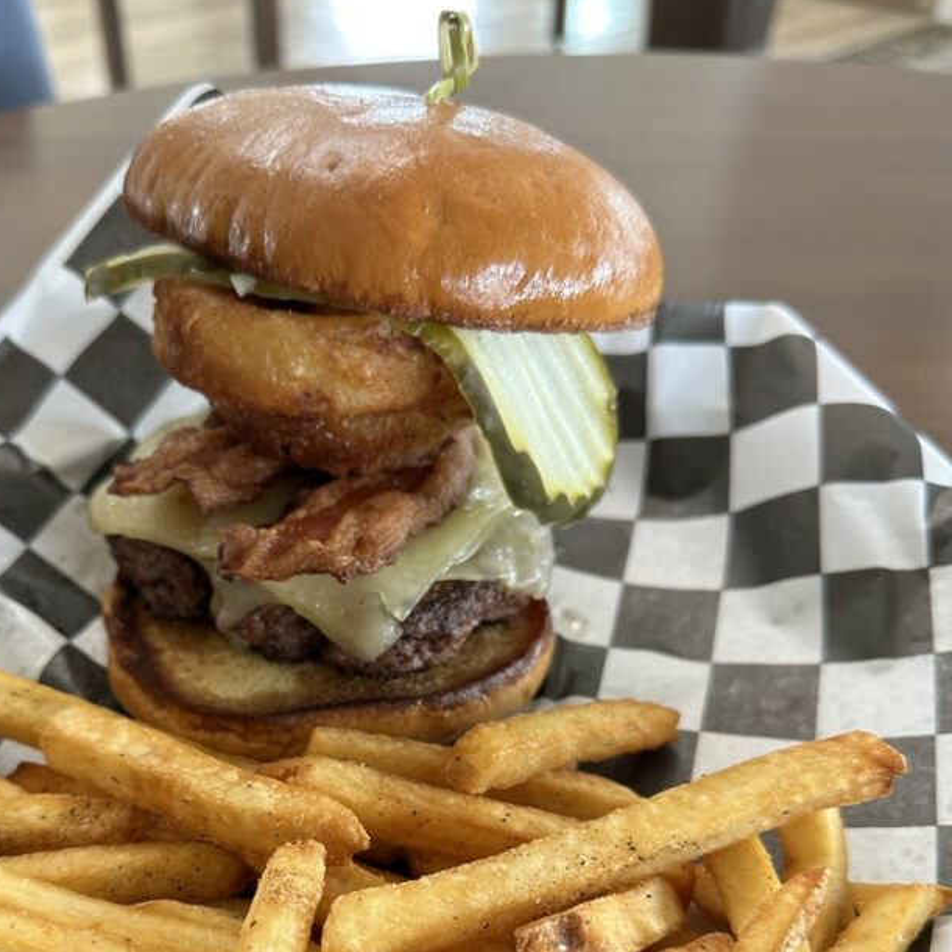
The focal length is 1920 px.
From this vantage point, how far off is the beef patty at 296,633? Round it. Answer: 41 cm.
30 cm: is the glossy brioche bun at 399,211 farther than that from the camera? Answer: Yes.
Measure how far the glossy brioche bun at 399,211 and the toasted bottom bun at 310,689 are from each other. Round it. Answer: 10 cm.
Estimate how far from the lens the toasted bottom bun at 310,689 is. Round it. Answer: 41 cm.
